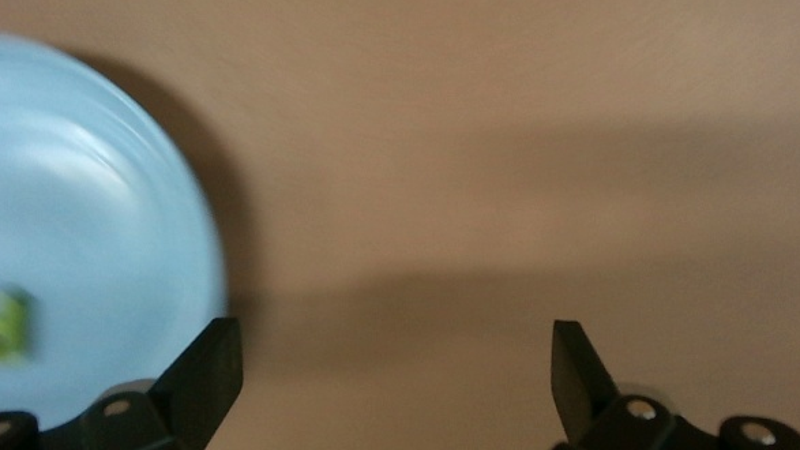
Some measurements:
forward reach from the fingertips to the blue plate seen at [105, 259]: 73 mm.
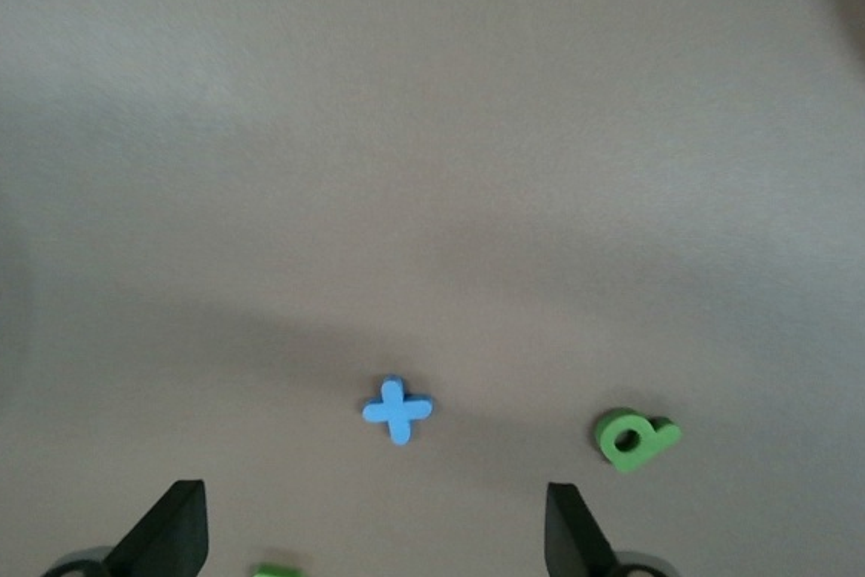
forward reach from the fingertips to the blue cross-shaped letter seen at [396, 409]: 90 mm.
